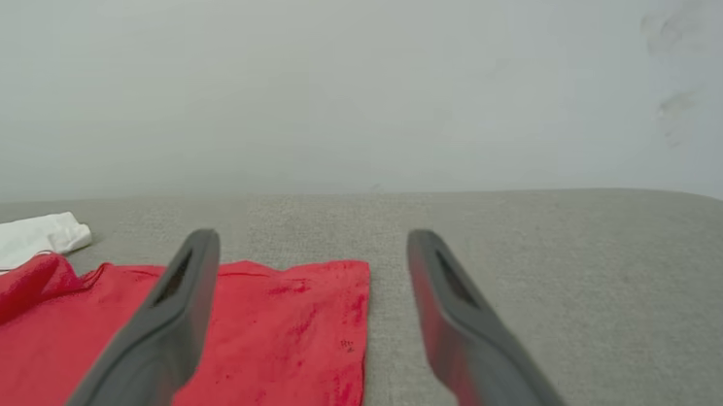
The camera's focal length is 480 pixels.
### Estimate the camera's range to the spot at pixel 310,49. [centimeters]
56.6 cm

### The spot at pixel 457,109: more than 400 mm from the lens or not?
yes

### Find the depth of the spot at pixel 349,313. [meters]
0.296 m

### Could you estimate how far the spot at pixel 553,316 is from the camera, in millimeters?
305 mm

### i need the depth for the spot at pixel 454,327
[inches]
3.2 in

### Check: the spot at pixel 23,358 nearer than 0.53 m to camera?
yes

